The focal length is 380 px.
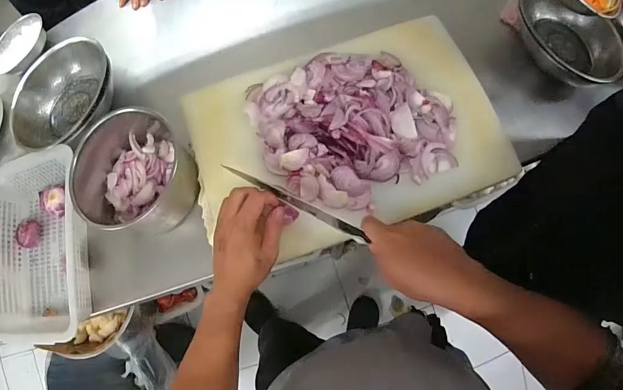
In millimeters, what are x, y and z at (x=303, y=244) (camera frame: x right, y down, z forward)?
(-11, 70, 533)

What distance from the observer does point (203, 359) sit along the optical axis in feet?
1.26

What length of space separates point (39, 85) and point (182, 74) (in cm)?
29.8

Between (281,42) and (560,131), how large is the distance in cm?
53.0

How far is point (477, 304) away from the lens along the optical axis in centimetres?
33.8

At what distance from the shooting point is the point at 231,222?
1.485 feet

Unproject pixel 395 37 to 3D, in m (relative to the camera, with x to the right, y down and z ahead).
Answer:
(0.146, -0.263, 0.587)

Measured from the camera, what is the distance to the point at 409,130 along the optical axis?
0.52 metres

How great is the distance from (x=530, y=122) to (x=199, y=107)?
569mm

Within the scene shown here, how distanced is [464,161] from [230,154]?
1.131ft

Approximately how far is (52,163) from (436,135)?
24.87 inches

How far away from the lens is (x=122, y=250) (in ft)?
1.91

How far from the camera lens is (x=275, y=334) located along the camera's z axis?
2.780 feet

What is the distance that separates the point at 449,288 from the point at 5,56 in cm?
103.8

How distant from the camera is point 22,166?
1.775 feet

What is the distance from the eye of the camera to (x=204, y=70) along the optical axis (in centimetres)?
65.1

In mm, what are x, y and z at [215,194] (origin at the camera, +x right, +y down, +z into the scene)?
(-140, -2, 542)

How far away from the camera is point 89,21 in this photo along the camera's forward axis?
0.74 metres
